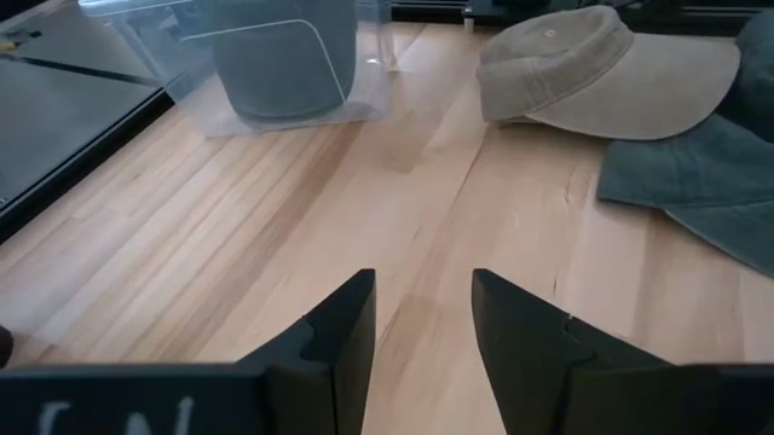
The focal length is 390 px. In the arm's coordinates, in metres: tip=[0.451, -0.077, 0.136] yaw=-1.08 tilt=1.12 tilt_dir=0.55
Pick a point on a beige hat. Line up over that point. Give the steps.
Beige hat: pixel (600, 80)
Where the gripper would land: (441, 433)
Error right in the image ≈ 0.148 m
Error up in the image ≈ 0.230 m
Image right, in the arm's axes = (cos(yaw), sin(yaw)) = (cos(-1.08), sin(-1.08)) = (0.471, -0.882)
Image up, in the arm's axes = (-sin(yaw), cos(yaw)) = (0.882, 0.471)
Move = error right × image right + error up × image up = 0.148 × (0.471, -0.882) + 0.230 × (0.882, 0.471) = (0.273, -0.022) m
Goal = tip + move = (0.451, -0.077) + (0.273, -0.022) = (0.724, -0.099) m
Distance to move = √(0.273² + (-0.022)²) = 0.274 m
Lined up already (within 0.02 m)? 0.274 ≥ 0.02, so no
